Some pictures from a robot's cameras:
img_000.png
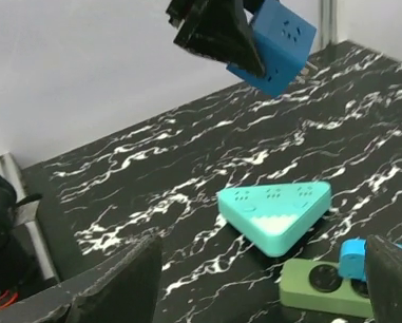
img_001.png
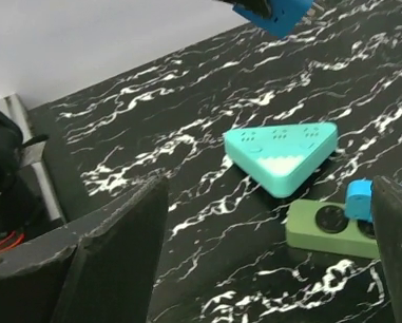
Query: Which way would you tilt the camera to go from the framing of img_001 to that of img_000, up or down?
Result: up
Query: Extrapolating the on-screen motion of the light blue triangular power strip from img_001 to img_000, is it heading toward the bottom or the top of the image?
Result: the bottom
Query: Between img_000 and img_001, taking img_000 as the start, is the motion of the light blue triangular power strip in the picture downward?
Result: no
